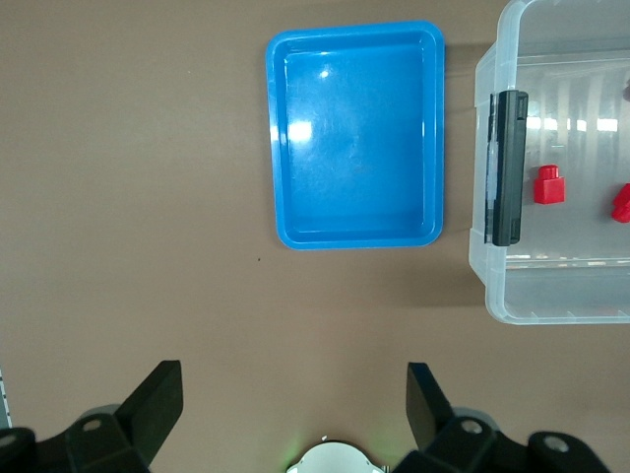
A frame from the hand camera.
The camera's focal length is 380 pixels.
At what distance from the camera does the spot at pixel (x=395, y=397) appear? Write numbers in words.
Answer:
Seventy centimetres
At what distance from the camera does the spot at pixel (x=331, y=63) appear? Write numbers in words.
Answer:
Fifty-nine centimetres
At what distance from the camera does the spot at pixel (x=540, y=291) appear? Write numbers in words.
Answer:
Fifty-six centimetres
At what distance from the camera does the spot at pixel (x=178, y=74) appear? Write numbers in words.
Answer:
Sixty-one centimetres
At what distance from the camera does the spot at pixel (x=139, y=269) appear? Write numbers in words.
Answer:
Sixty-eight centimetres
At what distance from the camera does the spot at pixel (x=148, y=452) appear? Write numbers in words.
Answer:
Twelve centimetres
